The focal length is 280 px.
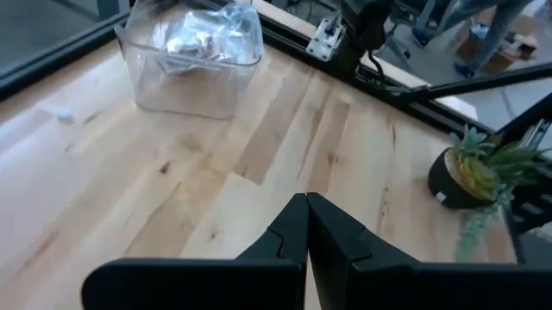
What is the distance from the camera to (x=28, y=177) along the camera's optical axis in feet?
0.935

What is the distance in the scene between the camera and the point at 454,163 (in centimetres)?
41.5

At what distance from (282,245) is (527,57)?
13.754 feet

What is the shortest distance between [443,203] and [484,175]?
0.073m

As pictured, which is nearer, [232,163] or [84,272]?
[84,272]

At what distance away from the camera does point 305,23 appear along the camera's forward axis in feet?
2.238

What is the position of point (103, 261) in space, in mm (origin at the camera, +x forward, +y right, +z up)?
(261, -165, -98)

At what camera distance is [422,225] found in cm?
40.9

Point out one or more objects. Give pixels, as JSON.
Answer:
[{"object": "crinkly clear bag", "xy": [207, 34]}]

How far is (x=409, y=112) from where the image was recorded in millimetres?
579

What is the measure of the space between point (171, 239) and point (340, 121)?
1.106 feet

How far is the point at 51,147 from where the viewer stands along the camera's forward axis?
311mm

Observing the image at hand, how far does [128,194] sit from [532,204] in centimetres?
80.0

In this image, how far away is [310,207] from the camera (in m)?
0.091

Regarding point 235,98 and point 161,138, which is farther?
point 235,98

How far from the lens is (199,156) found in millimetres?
364

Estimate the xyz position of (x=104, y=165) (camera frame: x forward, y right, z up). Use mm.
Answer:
(317, -198, -9)

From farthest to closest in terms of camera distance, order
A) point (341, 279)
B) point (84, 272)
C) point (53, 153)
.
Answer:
point (53, 153) → point (84, 272) → point (341, 279)
